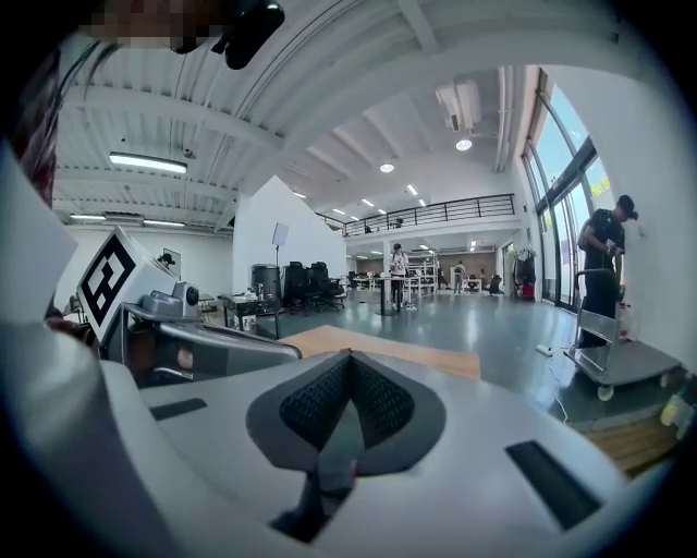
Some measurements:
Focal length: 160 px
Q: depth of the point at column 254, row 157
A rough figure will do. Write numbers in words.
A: one hundred ninety-eight centimetres
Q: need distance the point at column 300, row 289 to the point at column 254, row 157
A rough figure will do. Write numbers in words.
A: two hundred seventy-five centimetres
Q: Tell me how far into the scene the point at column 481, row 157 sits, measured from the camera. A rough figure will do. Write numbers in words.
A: four hundred forty-one centimetres
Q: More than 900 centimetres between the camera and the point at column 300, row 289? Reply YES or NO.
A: NO
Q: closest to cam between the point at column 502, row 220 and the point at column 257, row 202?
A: the point at column 257, row 202
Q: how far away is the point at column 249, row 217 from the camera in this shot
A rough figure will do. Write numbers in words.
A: two hundred ninety-six centimetres
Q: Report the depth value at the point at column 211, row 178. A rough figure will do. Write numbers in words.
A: two hundred twenty centimetres
